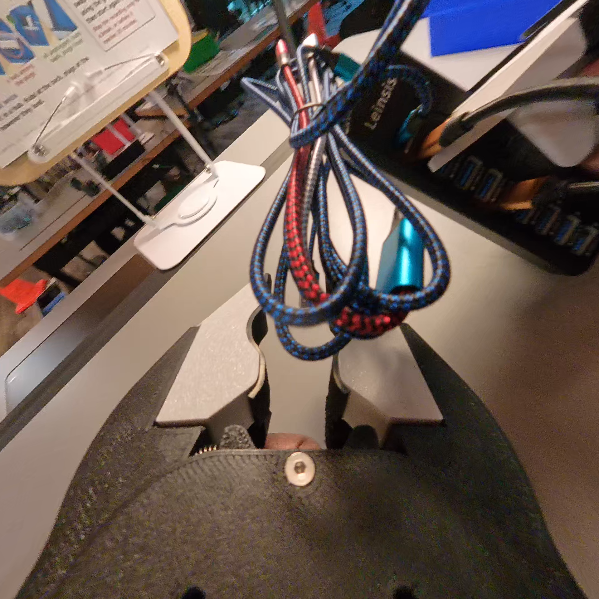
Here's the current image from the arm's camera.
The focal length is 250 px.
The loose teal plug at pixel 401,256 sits 6.0 cm from the camera.
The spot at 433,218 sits 24.3 cm from the camera.
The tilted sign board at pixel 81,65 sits 30.3 cm from the camera.
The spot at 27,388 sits 33.6 cm from the camera.
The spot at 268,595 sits 3.7 cm from the camera.
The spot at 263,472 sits 5.0 cm from the camera.
